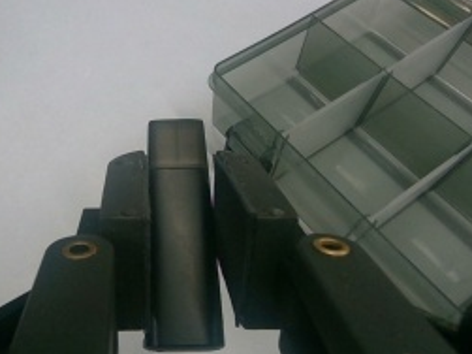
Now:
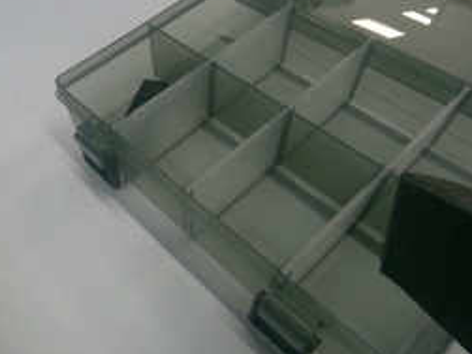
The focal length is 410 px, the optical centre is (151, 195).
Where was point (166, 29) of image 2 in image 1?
[327, 22]
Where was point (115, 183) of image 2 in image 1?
hidden
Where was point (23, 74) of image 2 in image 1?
[147, 45]
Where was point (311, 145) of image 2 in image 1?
out of view
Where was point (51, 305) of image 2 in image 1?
hidden
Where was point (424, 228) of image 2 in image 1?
on the gripper
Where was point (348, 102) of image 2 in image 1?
out of view
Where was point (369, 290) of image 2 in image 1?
out of view
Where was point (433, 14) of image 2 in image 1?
out of view
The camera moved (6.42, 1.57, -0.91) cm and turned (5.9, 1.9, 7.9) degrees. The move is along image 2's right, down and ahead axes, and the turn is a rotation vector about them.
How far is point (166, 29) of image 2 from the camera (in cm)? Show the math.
In image 1: (327, 22)
Lens distortion: small
With the camera's turn undone = (327, 22) rotated by (-5.9, -1.9, -7.9) degrees = (283, 51)
Parallax in x = 283 - 166 = 117 px
Pixels from centre = 283 - 151 = 132 px
Depth = (focal length * move right - pixels from centre * move ahead) / parallax = (410 * 6.42 - 132 * (-0.91)) / 117 = (2632.2 - (-120.12)) / 117 = 2752.32 / 117 = 23.5 cm
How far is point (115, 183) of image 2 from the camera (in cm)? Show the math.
In image 1: hidden, so can't triangulate
Depth by eye ~ 21.0 cm
